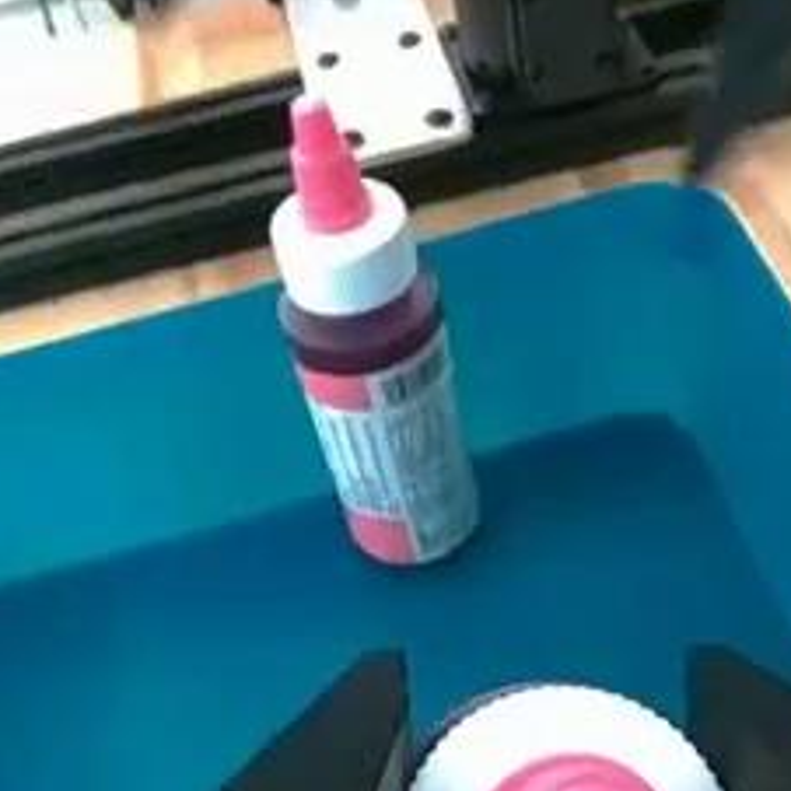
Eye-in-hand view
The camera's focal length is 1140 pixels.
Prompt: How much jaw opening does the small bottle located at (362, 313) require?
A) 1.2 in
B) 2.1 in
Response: A

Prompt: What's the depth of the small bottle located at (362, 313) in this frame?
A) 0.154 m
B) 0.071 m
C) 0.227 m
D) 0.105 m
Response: C

